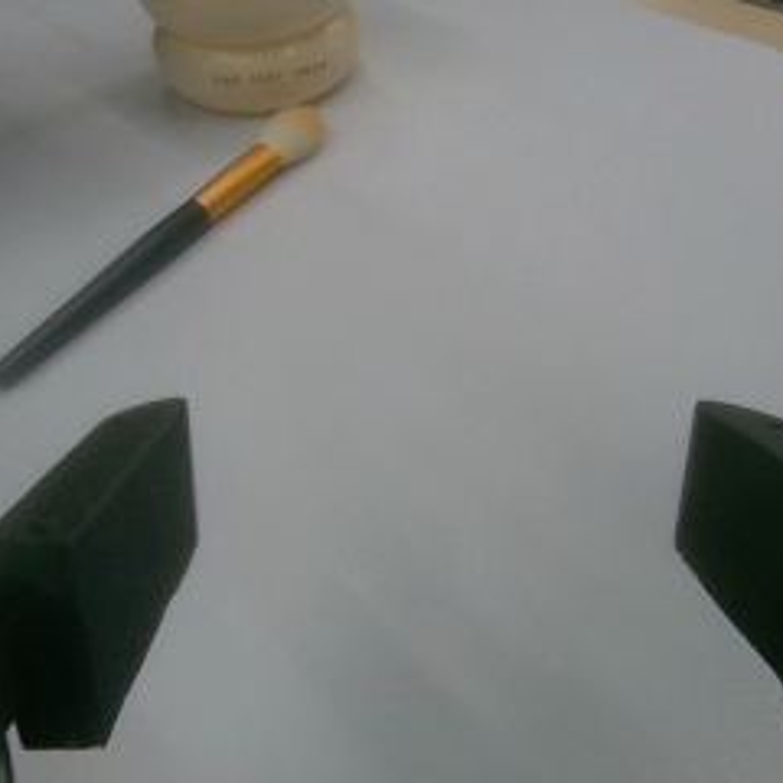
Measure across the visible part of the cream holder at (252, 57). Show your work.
Real size: about 9.5 cm
Opposite edges: (158, 57), (357, 57)
Size in the image = 357 - 158 = 199 px
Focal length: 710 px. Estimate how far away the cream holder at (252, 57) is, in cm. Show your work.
Depth = focal length * real size / size in the image = 710 * 9.5 / 199 = 33.9 cm
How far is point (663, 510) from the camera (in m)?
0.191
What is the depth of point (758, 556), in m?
0.085
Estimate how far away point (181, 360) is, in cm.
23.9
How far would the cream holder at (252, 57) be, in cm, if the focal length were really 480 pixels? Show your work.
Depth = focal length * real size / size in the image = 480 * 9.5 / 199 = 22.9 cm
